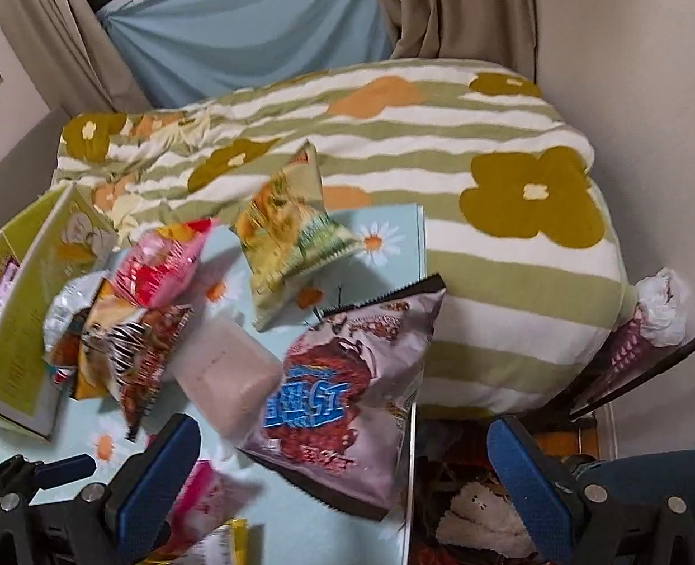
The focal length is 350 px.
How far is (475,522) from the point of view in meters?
0.423

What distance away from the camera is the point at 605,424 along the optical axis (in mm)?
693

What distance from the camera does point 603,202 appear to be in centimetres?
49.7

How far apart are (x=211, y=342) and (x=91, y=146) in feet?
4.147

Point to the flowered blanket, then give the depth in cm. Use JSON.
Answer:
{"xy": [453, 164], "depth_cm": 62.9}

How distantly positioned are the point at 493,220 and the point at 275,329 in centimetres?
41.6

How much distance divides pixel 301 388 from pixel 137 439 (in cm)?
19.0

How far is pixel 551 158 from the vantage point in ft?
1.807

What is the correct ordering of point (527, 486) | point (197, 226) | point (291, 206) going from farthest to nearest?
1. point (197, 226)
2. point (291, 206)
3. point (527, 486)

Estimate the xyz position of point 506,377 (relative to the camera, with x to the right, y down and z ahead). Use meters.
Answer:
(0.254, 0.145, 0.490)

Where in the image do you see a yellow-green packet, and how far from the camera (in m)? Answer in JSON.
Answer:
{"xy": [291, 232], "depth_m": 0.249}

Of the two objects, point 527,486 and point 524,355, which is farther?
point 524,355

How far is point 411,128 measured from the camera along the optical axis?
0.735 m

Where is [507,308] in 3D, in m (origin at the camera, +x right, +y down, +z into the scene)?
(0.233, 0.033, 0.459)

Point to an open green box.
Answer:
(27, 319)

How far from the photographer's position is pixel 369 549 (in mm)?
157

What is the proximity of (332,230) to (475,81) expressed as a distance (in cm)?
89.5

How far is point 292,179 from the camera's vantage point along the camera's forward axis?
0.267 metres

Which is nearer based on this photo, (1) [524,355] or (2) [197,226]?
(2) [197,226]

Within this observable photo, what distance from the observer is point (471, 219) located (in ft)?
1.761
